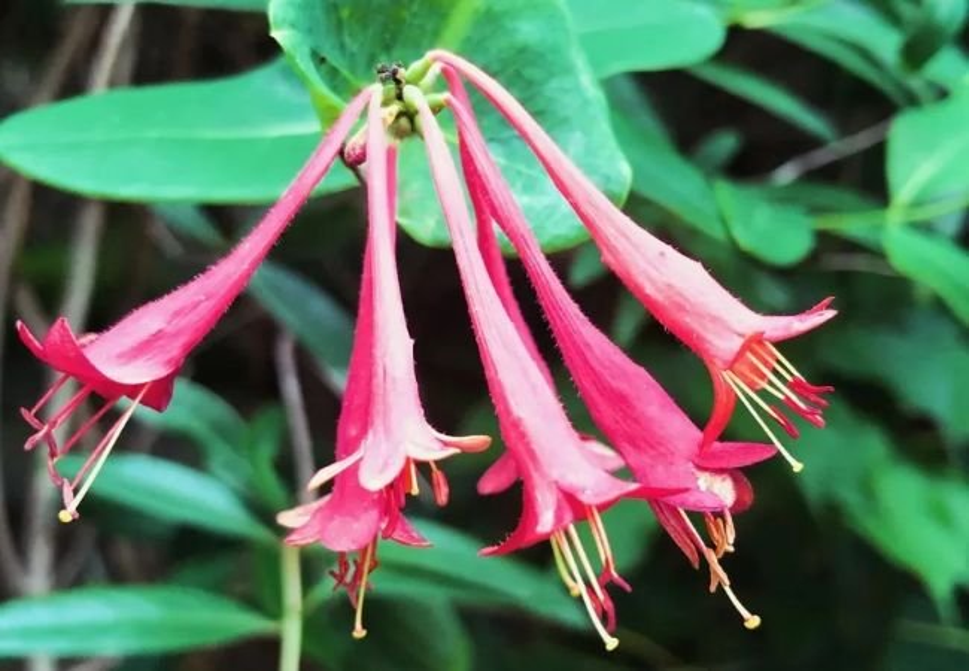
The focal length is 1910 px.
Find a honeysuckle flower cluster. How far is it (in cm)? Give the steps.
Pixel: (507, 361)
Endpoints: (18, 325), (823, 421)
Size in the image = √((823 - 18)² + (421 - 325)²) = 811 px
Physical size ≈ 6.8 cm
Distance from the camera = focal length · physical size / size in the image = 1910 · 6.8 / 811 = 16.0 cm
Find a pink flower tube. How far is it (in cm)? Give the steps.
Pixel: (619, 382)
Endpoints: (444, 69), (758, 619)
Size in the image = √((758 - 444)² + (619 - 69)²) = 633 px
Physical size ≈ 5.3 cm
Distance from the camera = focal length · physical size / size in the image = 1910 · 5.3 / 633 = 16.0 cm
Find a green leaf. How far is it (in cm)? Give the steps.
Pixel: (173, 494)
Endpoints: (63, 458), (273, 536)
Size in the image = √((273 - 63)² + (536 - 458)²) = 224 px
Physical size ≈ 2.6 cm
Distance from the camera = focal length · physical size / size in the image = 1910 · 2.6 / 224 = 22.2 cm
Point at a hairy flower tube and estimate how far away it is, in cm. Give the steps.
Pixel: (529, 413)
Endpoints: (409, 87), (614, 646)
Size in the image = √((614 - 409)² + (646 - 87)²) = 595 px
Physical size ≈ 4.8 cm
Distance from the camera = focal length · physical size / size in the image = 1910 · 4.8 / 595 = 15.4 cm
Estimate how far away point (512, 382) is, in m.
0.15
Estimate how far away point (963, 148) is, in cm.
21.2
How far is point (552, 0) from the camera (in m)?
0.18
